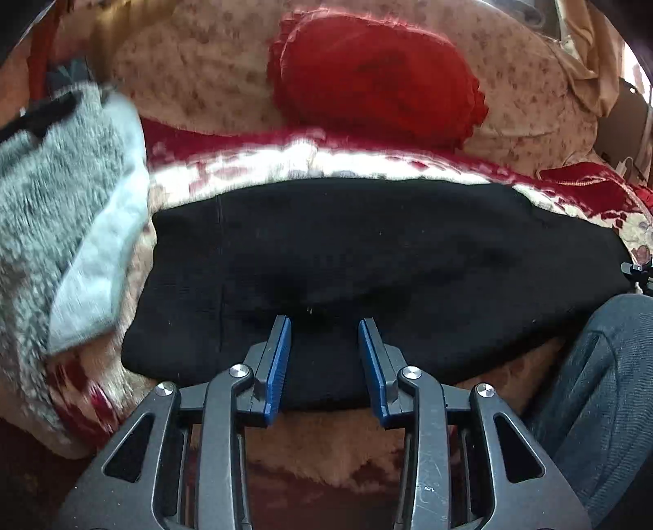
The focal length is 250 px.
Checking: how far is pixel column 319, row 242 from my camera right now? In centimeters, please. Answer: 12.7
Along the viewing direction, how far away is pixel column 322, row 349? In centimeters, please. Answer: 10.7
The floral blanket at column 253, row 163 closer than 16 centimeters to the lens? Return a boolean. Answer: False
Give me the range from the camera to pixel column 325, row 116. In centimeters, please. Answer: 37.8
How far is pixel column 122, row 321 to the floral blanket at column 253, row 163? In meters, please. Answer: 0.208
